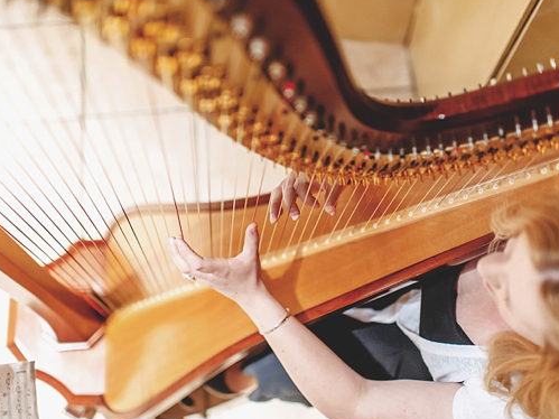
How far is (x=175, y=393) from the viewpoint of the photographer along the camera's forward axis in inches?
47.2

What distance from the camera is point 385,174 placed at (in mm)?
863

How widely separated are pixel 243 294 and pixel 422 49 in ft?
4.63

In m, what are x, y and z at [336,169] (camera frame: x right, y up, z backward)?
(0.10, 0.07, -0.82)

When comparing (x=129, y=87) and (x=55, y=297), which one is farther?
(x=129, y=87)

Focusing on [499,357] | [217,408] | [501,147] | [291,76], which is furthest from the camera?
[217,408]

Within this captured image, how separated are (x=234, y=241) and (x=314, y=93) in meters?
0.76

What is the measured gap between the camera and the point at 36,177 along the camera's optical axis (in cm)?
181

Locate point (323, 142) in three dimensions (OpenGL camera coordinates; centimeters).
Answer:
(7, 10, -73)

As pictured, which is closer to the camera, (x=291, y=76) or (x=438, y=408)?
(x=291, y=76)

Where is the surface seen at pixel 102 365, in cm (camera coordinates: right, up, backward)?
(-45, -40, -123)

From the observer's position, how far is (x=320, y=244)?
49.1 inches

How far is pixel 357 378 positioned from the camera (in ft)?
3.61

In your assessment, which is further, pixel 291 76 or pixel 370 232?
pixel 370 232

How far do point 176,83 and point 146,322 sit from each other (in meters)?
0.87

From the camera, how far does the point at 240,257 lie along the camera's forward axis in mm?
1060

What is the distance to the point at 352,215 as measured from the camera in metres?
1.24

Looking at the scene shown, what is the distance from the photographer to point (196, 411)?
5.26ft

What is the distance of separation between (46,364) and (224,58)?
106cm

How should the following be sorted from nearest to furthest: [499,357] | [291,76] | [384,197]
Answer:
1. [291,76]
2. [499,357]
3. [384,197]

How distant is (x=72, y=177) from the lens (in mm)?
1863

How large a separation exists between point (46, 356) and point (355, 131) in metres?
1.02

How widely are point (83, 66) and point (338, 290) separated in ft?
2.57
